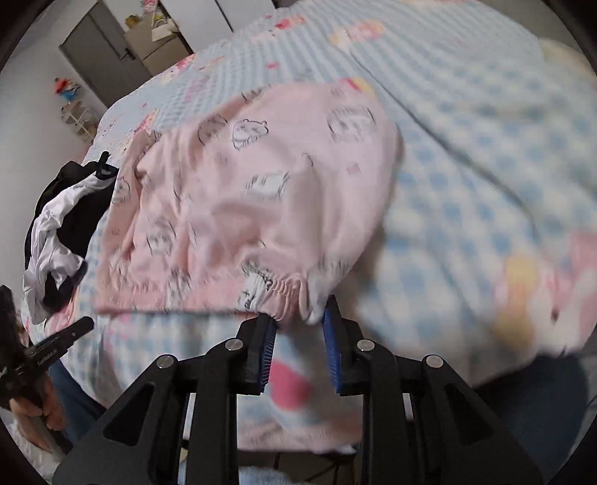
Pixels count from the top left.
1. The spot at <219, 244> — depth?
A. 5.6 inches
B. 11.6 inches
A
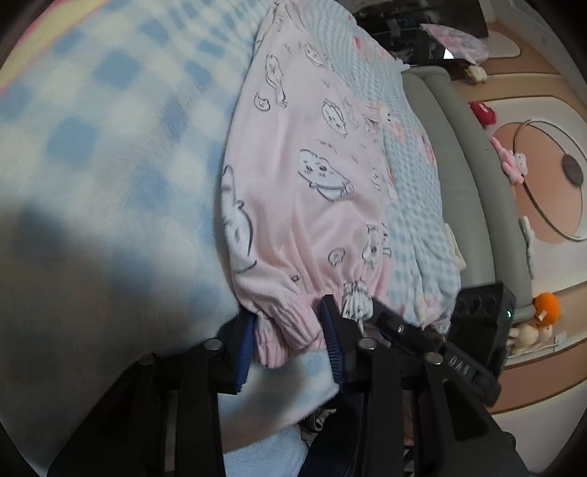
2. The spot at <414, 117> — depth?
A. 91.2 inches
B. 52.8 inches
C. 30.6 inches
C
